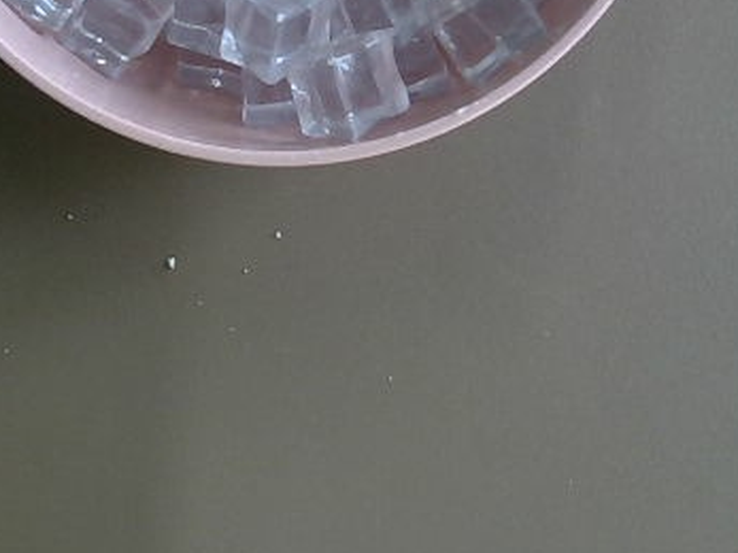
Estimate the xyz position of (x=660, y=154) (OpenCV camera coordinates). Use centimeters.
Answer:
(9.7, -4.1, 33.7)

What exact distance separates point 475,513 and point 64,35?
0.206 metres

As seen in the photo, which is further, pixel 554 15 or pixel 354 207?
pixel 354 207

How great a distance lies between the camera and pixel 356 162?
33.1 cm

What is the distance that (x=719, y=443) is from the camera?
345 millimetres

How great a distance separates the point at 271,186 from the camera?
33.1 centimetres

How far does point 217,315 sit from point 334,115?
104mm

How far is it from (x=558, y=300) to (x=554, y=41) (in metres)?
0.120

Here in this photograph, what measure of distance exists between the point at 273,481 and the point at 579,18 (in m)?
0.186

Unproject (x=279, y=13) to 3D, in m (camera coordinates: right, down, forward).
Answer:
(-0.023, -0.068, 0.251)

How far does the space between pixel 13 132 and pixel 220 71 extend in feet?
0.277

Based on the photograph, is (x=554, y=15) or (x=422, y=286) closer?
(x=554, y=15)

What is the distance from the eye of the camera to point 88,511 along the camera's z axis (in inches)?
13.20

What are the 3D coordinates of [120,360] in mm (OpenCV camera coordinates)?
(-85, 29, 332)

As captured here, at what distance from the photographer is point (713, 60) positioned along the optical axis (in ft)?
1.101

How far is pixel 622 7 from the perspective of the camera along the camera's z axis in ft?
1.091

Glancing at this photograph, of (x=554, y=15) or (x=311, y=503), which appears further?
(x=311, y=503)

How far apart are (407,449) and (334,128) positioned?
0.428ft

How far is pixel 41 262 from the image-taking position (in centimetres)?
32.8

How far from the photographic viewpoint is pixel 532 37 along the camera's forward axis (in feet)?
0.825

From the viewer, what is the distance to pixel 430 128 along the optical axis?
0.774 ft
